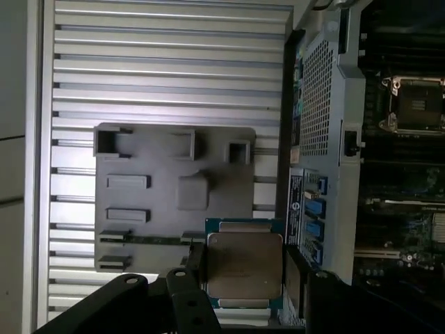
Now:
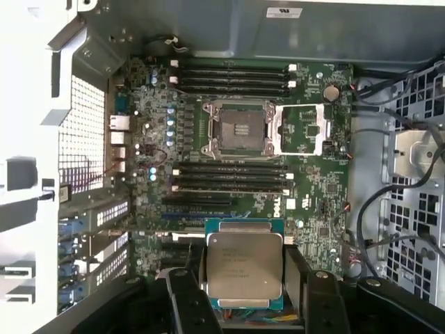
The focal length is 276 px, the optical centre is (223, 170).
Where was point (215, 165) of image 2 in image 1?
[390, 139]
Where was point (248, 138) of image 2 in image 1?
[425, 113]
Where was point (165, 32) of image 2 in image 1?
[383, 1]
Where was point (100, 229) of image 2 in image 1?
hidden
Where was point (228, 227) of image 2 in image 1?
moved
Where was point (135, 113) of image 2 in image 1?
hidden
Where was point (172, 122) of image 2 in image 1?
hidden
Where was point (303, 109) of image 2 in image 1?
out of view
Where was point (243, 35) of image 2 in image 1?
out of view
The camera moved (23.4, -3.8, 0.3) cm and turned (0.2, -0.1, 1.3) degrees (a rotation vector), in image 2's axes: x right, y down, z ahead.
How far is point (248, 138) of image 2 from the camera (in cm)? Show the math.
Same point in image 1: (425, 113)
Lens distortion: small
Corrected for the turn = (425, 113) rotated by (-0.2, 0.1, -1.3) degrees = (424, 109)
Shift in x = 424 − 248 = 176 px
Pixels from centre = 424 − 223 = 201 px
Depth = (focal length × move right − pixels from centre × move ahead) / shift = (276 × 23.4 − 201 × 0.3) / 176 = (6458.4 − 60.3) / 176 = 6398.1 / 176 = 36.4 cm
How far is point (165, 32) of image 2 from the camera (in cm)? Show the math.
Same point in image 1: (383, 1)
Lens distortion: small
Corrected for the turn = (383, 1) rotated by (-0.2, 0.1, -1.3) degrees = (379, -1)
Shift in x = 379 − 165 = 214 px
Pixels from centre = 379 − 223 = 156 px
Depth = (focal length × move right − pixels from centre × move ahead) / shift = (276 × 23.4 − 156 × 0.3) / 214 = (6458.4 − 46.8) / 214 = 6411.6 / 214 = 30.0 cm
